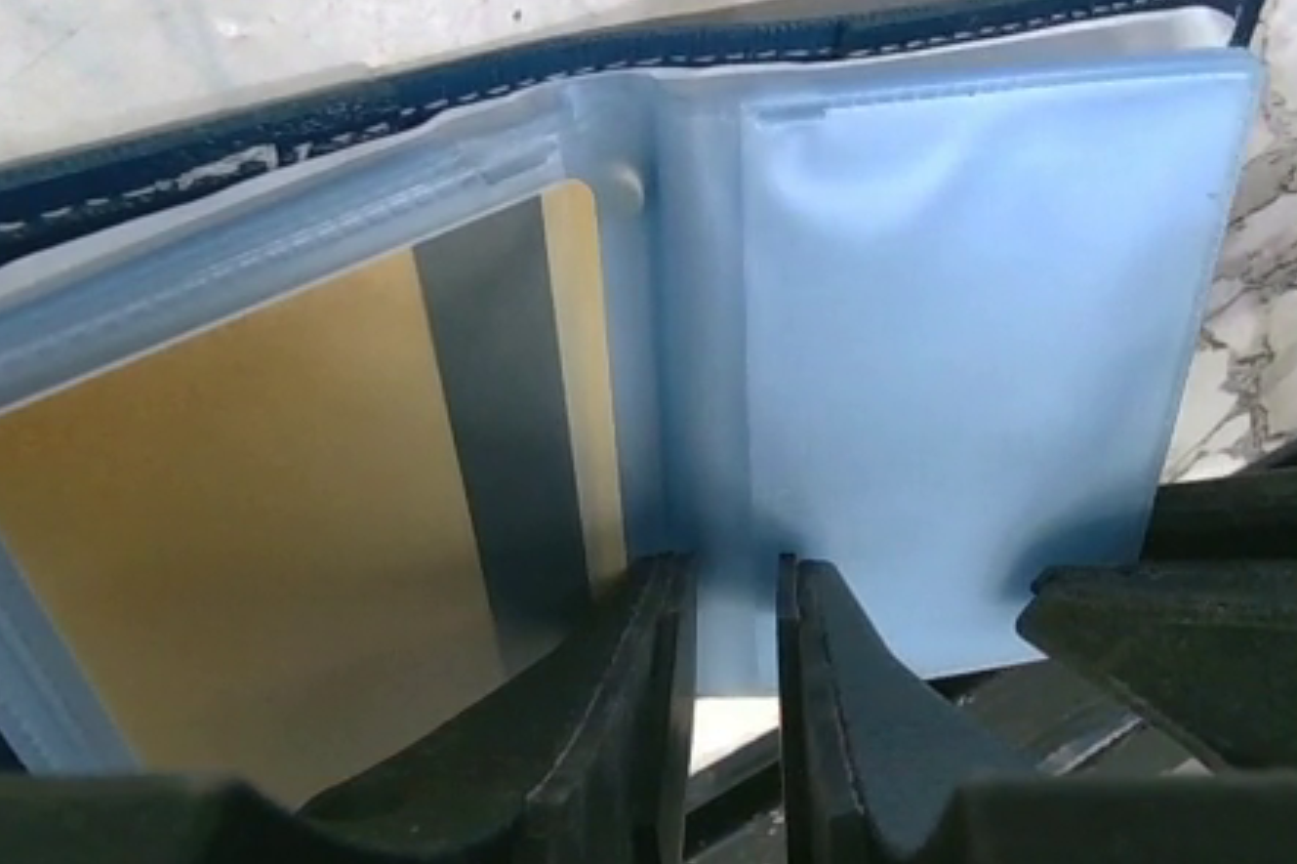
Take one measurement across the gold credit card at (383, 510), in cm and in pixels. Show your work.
Actual size ~ 5.3 cm
Endpoints: (65, 641), (612, 417)
Size in pixels = sqrt((612 - 65)**2 + (641 - 417)**2) = 591 px
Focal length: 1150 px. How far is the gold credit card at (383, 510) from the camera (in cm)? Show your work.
Distance from the camera = focal length * actual size / size in pixels = 1150 * 5.3 / 591 = 10.3 cm
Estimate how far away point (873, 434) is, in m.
0.135
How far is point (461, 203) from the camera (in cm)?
9.7
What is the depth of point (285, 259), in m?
0.090
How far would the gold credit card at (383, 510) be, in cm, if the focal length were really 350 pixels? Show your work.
Distance from the camera = focal length * actual size / size in pixels = 350 * 5.3 / 591 = 3.1 cm
